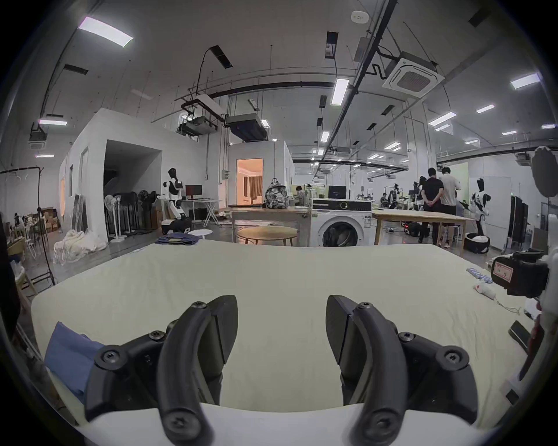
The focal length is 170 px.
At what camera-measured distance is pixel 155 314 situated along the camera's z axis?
32.5 cm

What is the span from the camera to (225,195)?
649.9 cm

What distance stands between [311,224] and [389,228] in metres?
3.932

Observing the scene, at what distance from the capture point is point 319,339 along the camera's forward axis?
31.3 cm

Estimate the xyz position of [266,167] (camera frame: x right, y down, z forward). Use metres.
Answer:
(-0.505, -2.248, 6.377)

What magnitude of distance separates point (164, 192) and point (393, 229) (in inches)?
246.46

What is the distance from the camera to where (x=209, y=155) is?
18.982 ft

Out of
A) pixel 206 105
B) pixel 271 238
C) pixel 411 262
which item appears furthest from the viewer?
pixel 206 105

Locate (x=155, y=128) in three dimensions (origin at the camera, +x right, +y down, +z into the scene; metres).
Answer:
(-3.606, -2.782, 3.429)

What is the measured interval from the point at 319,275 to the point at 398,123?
8.555m

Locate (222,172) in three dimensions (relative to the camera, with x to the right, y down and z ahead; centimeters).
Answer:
(-225.1, -202.9, 616.4)

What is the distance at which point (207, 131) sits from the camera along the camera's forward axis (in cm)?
536.0

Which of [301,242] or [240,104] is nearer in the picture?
[301,242]

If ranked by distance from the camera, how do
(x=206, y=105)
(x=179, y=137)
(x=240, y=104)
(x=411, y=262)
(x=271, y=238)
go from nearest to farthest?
1. (x=411, y=262)
2. (x=271, y=238)
3. (x=206, y=105)
4. (x=179, y=137)
5. (x=240, y=104)

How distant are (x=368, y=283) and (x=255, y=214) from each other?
133.4 cm

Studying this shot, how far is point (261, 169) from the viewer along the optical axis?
21.394 ft

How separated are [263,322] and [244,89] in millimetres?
4808

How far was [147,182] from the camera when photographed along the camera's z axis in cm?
409.4

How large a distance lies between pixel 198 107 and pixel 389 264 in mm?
6580

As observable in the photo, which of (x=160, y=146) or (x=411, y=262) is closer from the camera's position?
(x=411, y=262)

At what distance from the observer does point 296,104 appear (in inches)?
243.16

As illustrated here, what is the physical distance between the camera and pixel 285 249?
970 millimetres

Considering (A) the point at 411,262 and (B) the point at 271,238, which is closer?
(A) the point at 411,262
